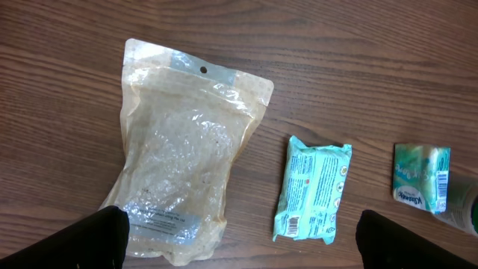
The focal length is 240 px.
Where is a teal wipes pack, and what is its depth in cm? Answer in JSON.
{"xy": [317, 164], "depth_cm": 27.5}
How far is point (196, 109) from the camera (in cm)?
24.9
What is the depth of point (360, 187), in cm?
31.5
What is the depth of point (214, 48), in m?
0.278
